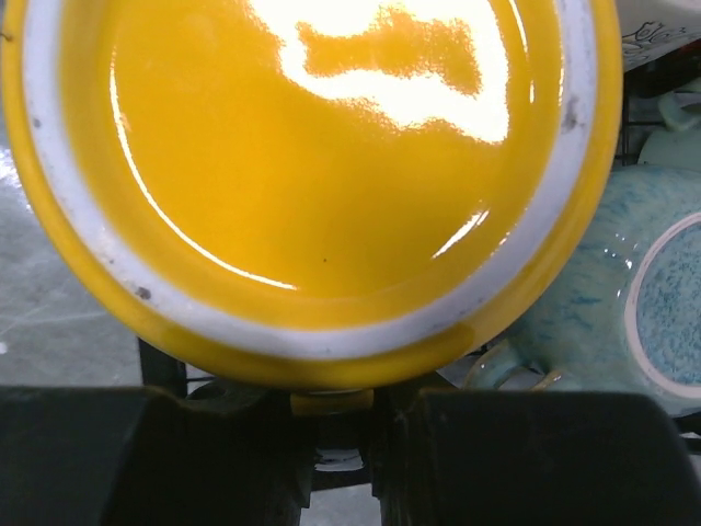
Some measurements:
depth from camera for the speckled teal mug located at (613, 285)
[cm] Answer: 15
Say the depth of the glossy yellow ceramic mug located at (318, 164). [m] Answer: 0.09
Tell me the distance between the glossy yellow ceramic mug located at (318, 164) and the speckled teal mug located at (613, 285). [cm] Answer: 12
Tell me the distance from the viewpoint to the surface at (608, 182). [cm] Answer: 17
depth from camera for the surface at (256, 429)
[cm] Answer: 4
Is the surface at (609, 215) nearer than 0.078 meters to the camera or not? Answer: no
